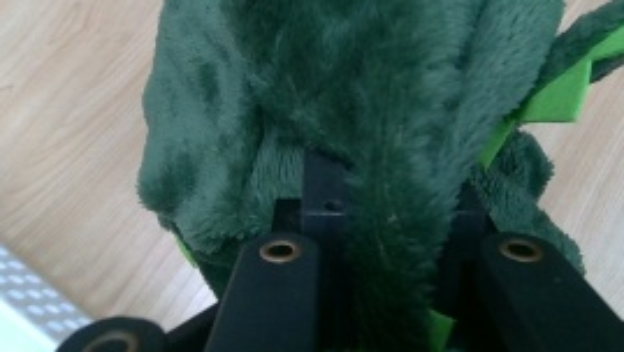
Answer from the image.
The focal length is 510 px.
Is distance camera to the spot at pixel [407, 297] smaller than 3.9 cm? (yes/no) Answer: No.
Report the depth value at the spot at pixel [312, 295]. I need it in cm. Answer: 6.5 cm.
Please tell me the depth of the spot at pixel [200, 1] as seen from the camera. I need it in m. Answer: 0.130 m.
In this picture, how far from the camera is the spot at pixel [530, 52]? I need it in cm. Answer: 7.4 cm.
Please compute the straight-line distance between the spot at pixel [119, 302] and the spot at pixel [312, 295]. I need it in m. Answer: 0.275 m.
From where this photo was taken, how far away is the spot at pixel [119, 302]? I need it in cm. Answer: 30.7 cm.
